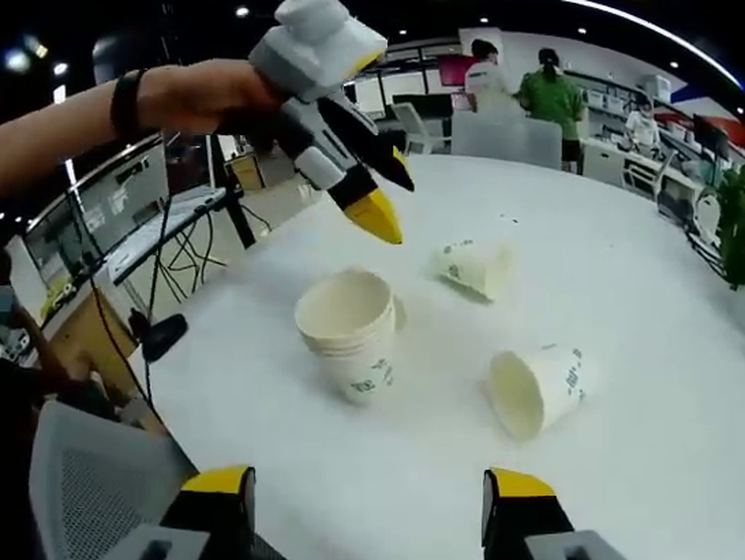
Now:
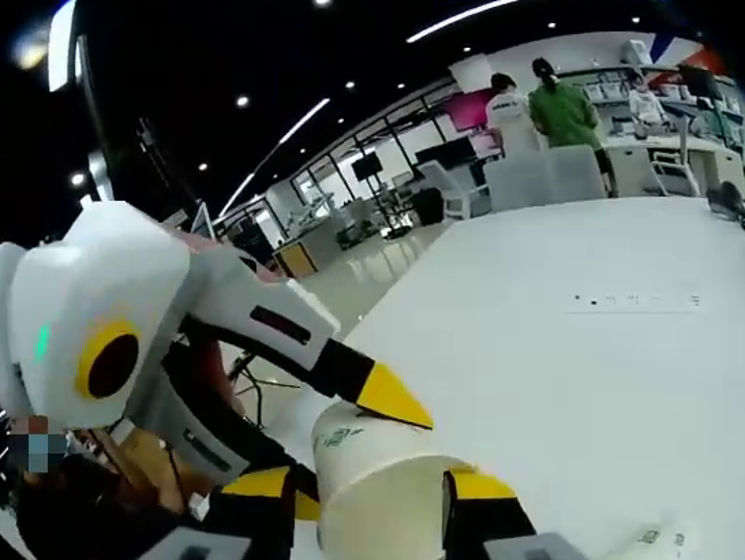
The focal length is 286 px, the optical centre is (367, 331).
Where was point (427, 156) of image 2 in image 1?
[404, 99]
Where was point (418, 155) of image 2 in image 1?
[395, 97]
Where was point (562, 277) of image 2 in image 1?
[495, 204]
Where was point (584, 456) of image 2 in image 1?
[489, 309]
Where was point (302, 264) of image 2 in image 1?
[251, 178]
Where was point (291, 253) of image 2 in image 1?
[243, 166]
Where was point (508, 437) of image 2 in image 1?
[424, 287]
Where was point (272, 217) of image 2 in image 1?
hidden
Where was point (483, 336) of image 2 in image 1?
[415, 226]
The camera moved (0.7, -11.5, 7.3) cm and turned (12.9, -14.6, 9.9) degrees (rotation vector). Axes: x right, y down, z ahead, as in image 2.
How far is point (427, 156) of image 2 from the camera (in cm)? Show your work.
In image 1: (404, 99)
Lens distortion: too large to triangulate
Estimated depth ≈ 359.7 cm
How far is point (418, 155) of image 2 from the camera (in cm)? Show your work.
In image 1: (395, 97)
Lens distortion: too large to triangulate
Estimated depth ≈ 365.3 cm
